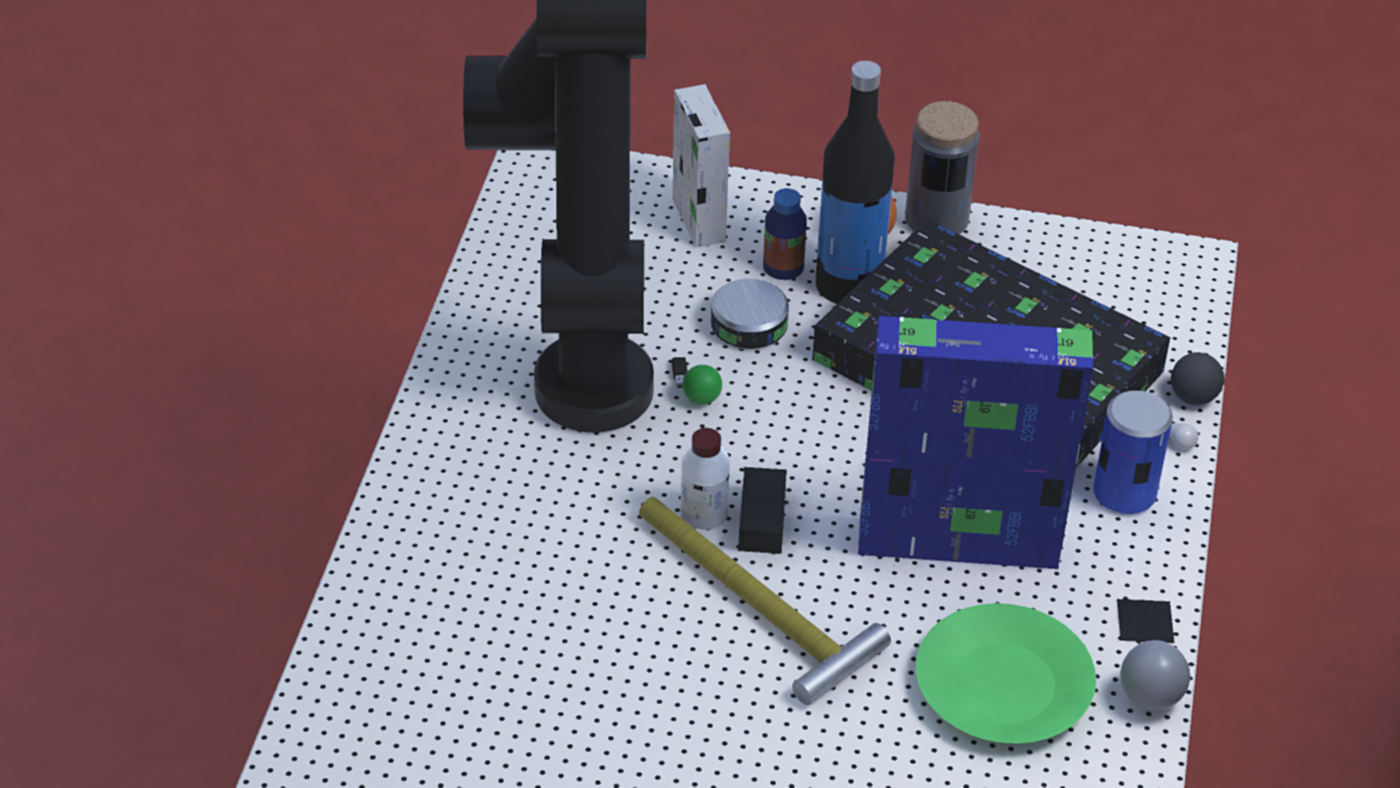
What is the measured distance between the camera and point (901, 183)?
4.170 metres

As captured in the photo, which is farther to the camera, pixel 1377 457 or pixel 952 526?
pixel 1377 457

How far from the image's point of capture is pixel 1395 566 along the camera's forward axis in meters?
3.627

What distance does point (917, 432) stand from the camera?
2601 millimetres

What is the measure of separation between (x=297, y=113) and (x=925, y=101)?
99.9 cm

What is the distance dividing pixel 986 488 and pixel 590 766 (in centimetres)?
47.6

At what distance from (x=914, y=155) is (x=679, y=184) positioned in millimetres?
271

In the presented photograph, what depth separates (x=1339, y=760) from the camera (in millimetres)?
3392

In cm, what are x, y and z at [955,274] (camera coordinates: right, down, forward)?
(28.0, -13.1, 295.6)

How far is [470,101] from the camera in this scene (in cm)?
275.6

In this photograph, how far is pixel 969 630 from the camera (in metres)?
2.648

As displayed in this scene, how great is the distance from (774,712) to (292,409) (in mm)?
1399

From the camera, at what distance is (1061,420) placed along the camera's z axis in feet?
8.445

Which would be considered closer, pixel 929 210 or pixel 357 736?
pixel 357 736

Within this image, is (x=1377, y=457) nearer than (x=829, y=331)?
No

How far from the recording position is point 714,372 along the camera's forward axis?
2860 mm

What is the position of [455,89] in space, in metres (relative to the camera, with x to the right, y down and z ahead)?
(-0.391, -0.487, 4.312)

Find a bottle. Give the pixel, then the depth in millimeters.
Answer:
(785, 236), 2977 millimeters
